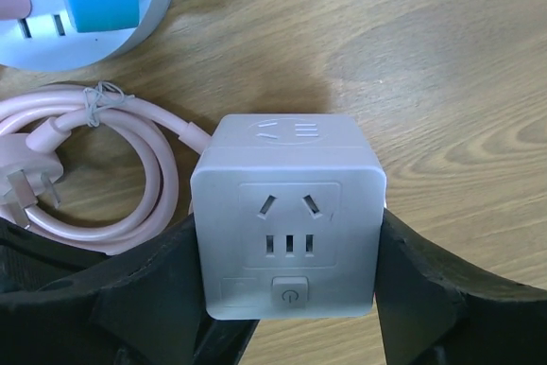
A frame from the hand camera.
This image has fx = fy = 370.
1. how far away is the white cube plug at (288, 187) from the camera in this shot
4.5in
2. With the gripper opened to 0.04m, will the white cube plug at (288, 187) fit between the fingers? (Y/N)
N
